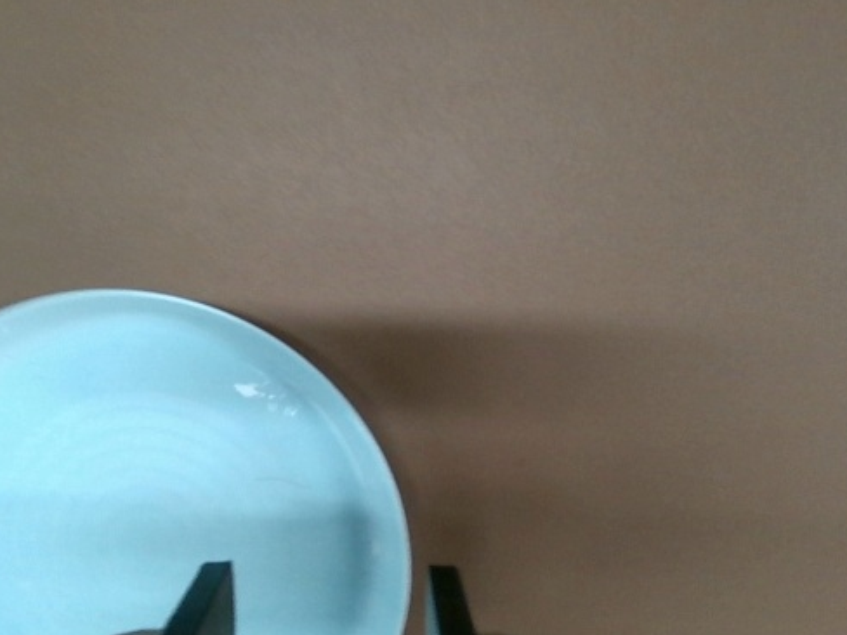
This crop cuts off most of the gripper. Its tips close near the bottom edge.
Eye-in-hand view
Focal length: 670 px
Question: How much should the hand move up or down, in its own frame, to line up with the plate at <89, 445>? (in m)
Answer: 0.022 up

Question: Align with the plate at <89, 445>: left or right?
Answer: left

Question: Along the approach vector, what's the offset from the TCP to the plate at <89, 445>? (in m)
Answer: 0.075

